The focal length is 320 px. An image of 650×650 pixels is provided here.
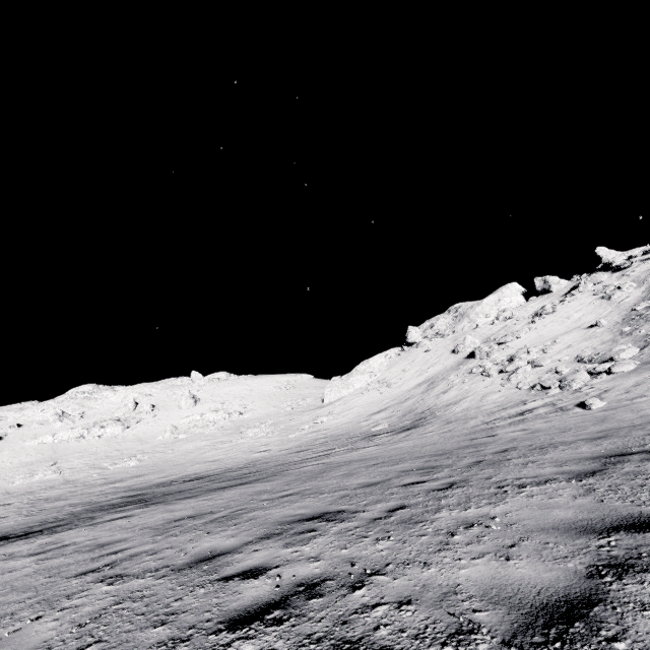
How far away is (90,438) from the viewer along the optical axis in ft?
143

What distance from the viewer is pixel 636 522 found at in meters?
3.02

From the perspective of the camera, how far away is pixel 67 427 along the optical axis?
4794cm

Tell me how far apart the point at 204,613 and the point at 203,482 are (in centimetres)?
1654

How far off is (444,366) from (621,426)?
29037 mm

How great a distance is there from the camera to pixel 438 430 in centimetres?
1908

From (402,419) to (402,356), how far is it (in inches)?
1005

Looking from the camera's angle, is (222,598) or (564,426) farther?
(564,426)

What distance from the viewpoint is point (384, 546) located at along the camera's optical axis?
140 inches

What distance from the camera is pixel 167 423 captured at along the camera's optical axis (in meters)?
47.2

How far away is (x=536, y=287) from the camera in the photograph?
4209 centimetres

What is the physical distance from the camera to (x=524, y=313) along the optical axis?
126 feet

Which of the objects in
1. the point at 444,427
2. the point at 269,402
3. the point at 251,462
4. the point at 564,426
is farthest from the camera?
the point at 269,402

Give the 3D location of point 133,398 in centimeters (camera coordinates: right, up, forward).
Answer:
(-3442, -1324, 5844)

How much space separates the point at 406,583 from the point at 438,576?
0.89ft

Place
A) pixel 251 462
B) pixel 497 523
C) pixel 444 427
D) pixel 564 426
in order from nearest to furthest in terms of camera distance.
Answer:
1. pixel 497 523
2. pixel 564 426
3. pixel 444 427
4. pixel 251 462

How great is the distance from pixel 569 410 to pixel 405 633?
16.8m

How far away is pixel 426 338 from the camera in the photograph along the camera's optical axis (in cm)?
5206

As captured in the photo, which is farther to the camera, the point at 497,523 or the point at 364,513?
the point at 364,513

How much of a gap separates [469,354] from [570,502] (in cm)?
3522

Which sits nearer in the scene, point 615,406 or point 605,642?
point 605,642

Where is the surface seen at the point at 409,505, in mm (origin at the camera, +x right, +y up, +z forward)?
(1301, -2765, 4984)

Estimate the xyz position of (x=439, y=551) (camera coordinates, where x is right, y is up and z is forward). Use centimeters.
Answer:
(111, -221, 316)
